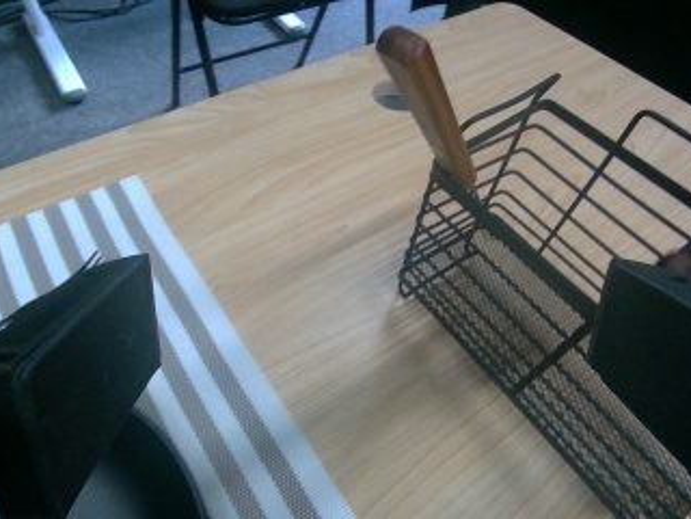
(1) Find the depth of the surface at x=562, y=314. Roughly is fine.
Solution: About 32 cm from the camera.
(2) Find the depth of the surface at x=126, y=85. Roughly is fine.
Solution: About 141 cm from the camera.
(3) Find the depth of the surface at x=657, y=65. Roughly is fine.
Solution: About 113 cm from the camera.
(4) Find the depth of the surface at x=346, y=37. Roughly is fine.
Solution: About 163 cm from the camera.
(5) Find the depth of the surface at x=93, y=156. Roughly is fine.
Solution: About 37 cm from the camera.
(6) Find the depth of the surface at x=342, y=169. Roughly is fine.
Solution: About 38 cm from the camera.
